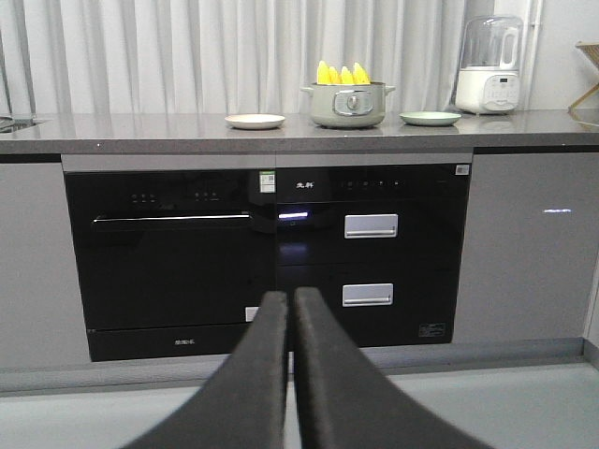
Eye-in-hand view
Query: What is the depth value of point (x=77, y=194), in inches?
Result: 50.9 in
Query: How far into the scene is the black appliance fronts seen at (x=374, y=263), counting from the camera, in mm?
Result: 1453 mm
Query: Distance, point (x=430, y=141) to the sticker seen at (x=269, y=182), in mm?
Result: 473 mm
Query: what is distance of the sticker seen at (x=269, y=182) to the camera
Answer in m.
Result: 1.338 m
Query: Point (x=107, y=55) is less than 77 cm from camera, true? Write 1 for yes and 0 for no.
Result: 0
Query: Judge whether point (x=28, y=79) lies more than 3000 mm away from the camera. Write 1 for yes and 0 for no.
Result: 0
